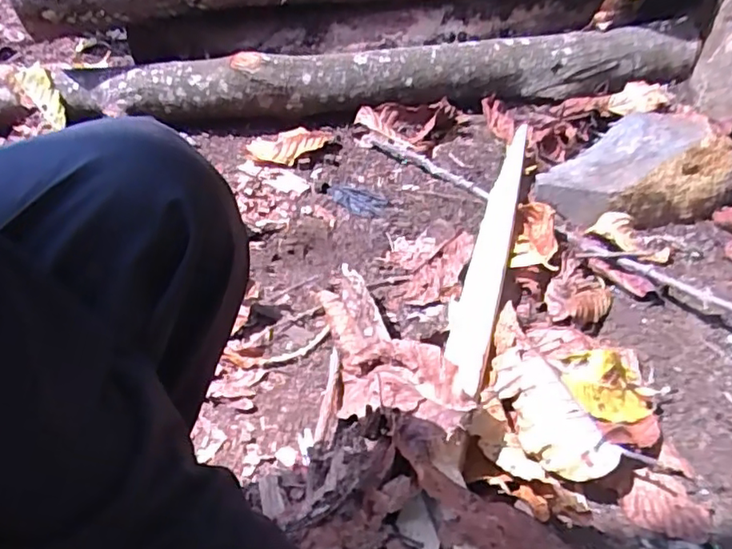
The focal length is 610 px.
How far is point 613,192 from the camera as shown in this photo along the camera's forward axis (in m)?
0.897

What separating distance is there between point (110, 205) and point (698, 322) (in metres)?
0.753

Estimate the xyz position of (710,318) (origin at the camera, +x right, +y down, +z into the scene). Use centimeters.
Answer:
(43.7, 5.7, 80.3)

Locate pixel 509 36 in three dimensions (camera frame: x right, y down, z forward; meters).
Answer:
(0.273, -0.456, 1.189)

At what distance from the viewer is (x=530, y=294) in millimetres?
852

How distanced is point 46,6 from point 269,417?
2.941 ft

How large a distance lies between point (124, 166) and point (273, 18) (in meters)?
1.003

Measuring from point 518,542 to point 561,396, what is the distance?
17.1 centimetres

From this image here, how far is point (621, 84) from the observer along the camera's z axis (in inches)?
46.03

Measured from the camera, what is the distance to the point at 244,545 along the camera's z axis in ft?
1.066

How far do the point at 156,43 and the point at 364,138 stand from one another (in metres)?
0.473

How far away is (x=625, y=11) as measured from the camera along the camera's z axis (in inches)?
45.88

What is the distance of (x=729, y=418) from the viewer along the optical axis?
28.12 inches

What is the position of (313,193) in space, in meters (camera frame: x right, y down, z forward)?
(-0.090, -0.137, 1.033)

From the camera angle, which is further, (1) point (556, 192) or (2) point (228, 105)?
(2) point (228, 105)

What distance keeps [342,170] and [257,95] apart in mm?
227

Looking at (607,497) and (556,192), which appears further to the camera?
(556,192)

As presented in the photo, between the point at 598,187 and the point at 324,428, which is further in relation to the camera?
the point at 598,187

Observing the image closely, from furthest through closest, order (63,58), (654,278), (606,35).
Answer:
(63,58)
(606,35)
(654,278)

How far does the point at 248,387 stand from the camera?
0.757 m

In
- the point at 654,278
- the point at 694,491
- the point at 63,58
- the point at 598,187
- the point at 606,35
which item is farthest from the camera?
the point at 63,58

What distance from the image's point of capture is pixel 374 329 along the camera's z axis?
74.5 cm

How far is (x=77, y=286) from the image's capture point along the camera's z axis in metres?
0.285
